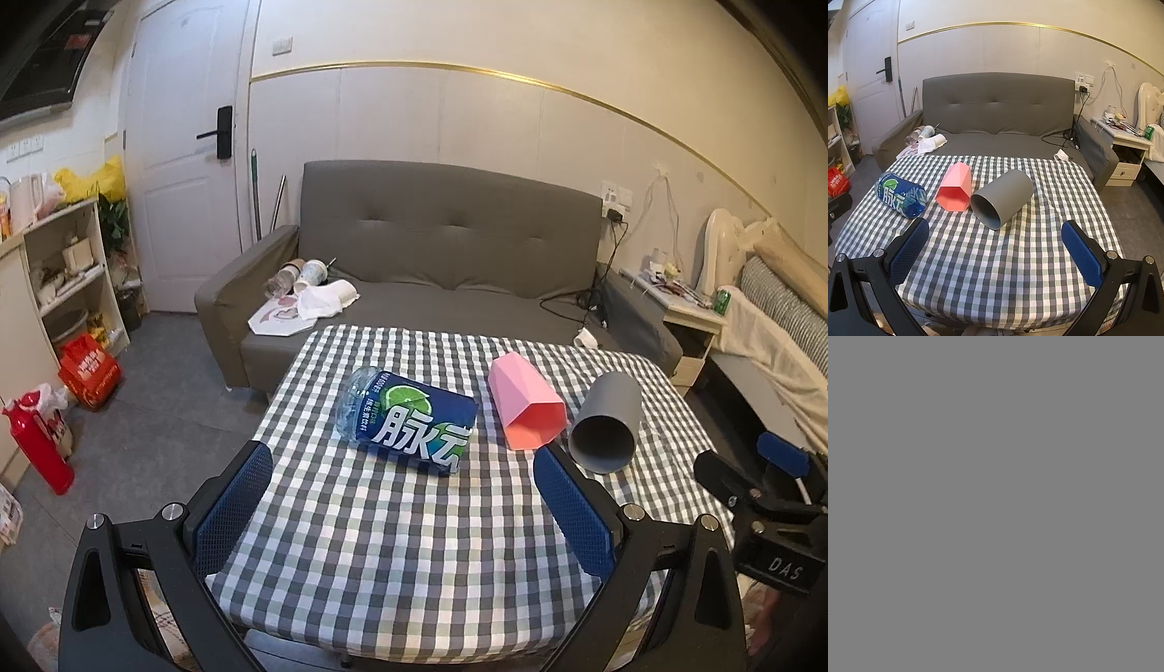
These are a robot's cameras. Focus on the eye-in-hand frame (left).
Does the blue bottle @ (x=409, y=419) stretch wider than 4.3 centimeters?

Yes.

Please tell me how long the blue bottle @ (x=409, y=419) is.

10.9 centimeters.

